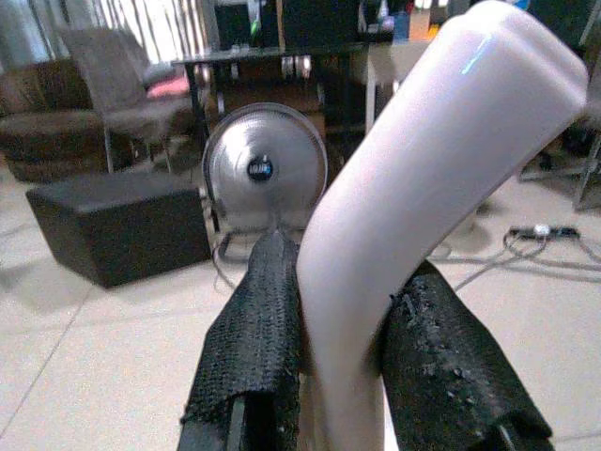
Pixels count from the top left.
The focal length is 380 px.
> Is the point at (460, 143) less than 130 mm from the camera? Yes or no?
yes
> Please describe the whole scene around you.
My dark, textured fingers are holding a long, smooth white object in the foreground. Behind it, a round metallic-looking fan stands on a pale tiled floor near a black box-shaped object. Further back there are chairs, a dark table with items on it, and cables with a power strip on the floor.
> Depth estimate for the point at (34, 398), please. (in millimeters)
I'd estimate 861 mm.
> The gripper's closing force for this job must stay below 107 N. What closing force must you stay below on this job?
107 N
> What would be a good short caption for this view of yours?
White object gripped in a tiled room
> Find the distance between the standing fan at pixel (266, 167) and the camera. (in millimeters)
Depth: 1199 mm.
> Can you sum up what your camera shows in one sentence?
A smooth white object is held between my dark gripper fingers, with a tiled room containing a round fan, a black box-like object and furniture behind it.
